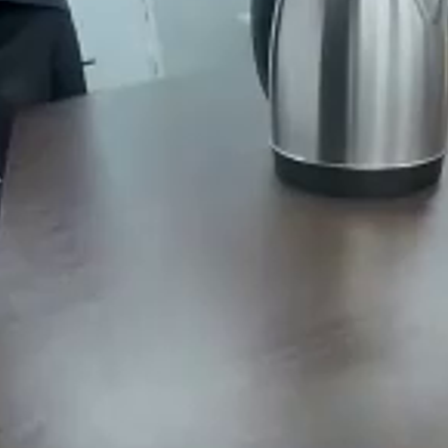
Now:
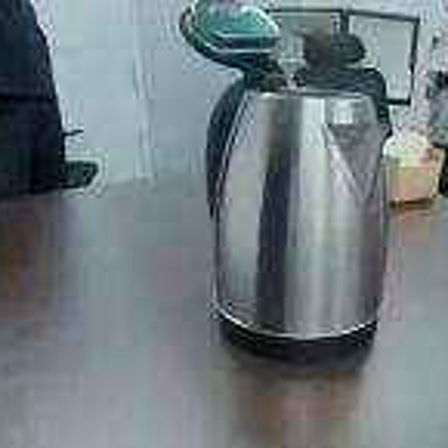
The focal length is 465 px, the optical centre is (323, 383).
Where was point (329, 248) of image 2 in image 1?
[393, 75]
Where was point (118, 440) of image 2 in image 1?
[183, 271]
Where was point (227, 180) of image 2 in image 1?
[281, 16]
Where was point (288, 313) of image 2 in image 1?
[351, 147]
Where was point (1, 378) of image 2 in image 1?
[50, 236]
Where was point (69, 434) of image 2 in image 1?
[129, 271]
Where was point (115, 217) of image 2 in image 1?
[146, 112]
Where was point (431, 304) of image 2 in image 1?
out of view
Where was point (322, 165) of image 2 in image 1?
out of view
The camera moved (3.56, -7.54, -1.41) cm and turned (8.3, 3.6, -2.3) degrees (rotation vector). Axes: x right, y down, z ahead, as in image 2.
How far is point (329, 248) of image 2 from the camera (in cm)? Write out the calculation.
Same point in image 1: (393, 75)
Lens distortion: too large to triangulate
Depth by eye ≈ 34.4 cm
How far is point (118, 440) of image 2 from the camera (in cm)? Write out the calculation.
Same point in image 1: (183, 271)
Lens distortion: too large to triangulate
Depth by eye ≈ 31.3 cm
